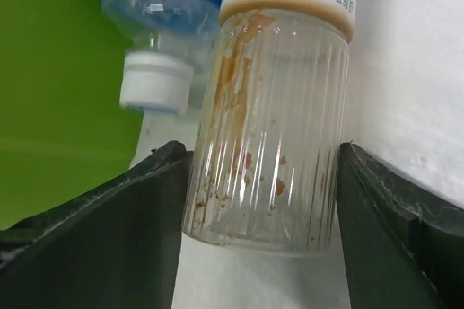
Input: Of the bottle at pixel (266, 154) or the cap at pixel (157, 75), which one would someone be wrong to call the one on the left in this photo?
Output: The bottle
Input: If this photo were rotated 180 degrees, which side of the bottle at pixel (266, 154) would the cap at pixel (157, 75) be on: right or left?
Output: Right
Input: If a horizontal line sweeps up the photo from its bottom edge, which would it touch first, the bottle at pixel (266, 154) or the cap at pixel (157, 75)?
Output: The bottle
